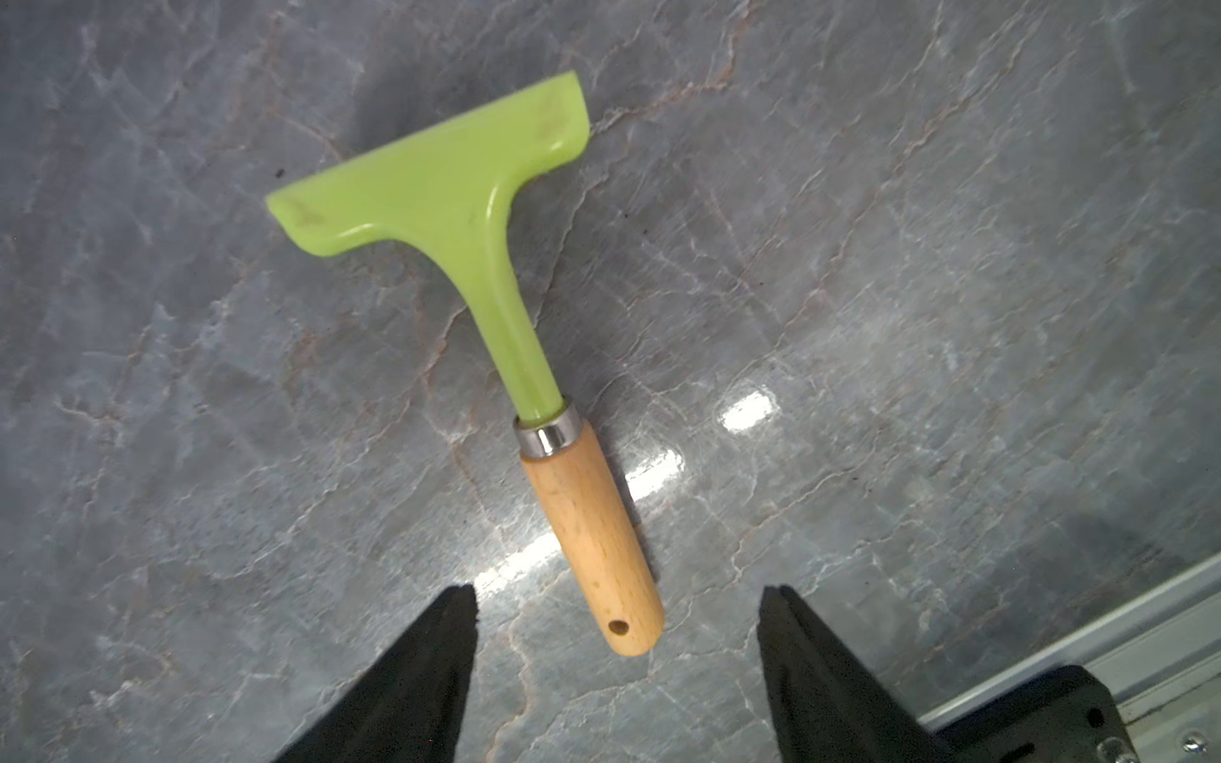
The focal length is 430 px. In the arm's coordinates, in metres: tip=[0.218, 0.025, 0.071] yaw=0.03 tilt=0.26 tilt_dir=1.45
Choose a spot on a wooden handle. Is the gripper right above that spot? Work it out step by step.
Wooden handle: pixel (589, 529)
Spot straight below the gripper: (612, 526)
Offset right in the picture ≈ -0.006 m
Offset up in the picture ≈ 0.000 m
Picture right, in the arm's axes = (cos(yaw), sin(yaw)) = (cos(0.03), sin(0.03)) = (1.000, 0.030)
Picture up, in the arm's axes = (-sin(yaw), cos(yaw)) = (-0.030, 1.000)
Move = offset right * picture right + offset up * picture up = -0.006 * (1.000, 0.030) + 0.000 * (-0.030, 1.000) = (-0.006, 0.000) m
Target = tip + move = (0.218, 0.025) + (-0.006, 0.000) = (0.212, 0.025) m
Length of the move = sqrt((-0.006)^2 + 0.000^2) = 0.006 m
Lined up (within 0.02 m)? 0.006 < 0.02, so yes
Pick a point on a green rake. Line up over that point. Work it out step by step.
Green rake: pixel (463, 199)
Spot straight below the gripper: (612, 526)
Offset right in the picture ≈ -0.035 m
Offset up in the picture ≈ 0.085 m
Picture right, in the arm's axes = (cos(yaw), sin(yaw)) = (cos(0.03), sin(0.03)) = (1.000, 0.030)
Picture up, in the arm's axes = (-sin(yaw), cos(yaw)) = (-0.030, 1.000)
Move = offset right * picture right + offset up * picture up = -0.035 * (1.000, 0.030) + 0.085 * (-0.030, 1.000) = (-0.038, 0.084) m
Target = tip + move = (0.218, 0.025) + (-0.038, 0.084) = (0.180, 0.109) m
Length of the move = sqrt((-0.038)^2 + 0.084^2) = 0.092 m
Already lined up (within 0.02 m)? 0.092 >= 0.02, so no
